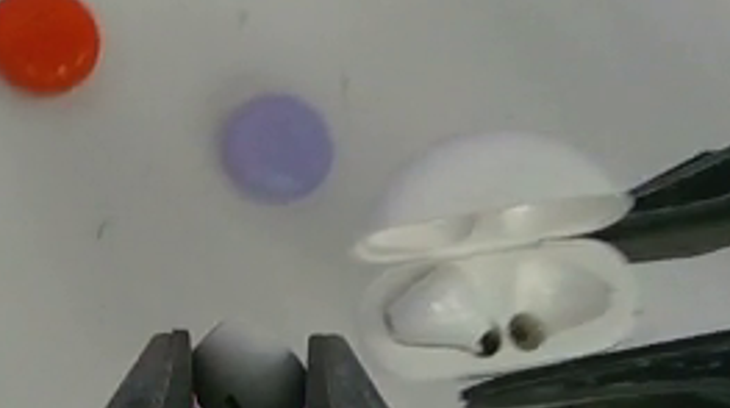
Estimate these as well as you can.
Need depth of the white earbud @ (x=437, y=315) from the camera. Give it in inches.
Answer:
I'd estimate 7.2 in.
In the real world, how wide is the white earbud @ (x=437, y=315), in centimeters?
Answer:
My estimate is 1.7 cm.
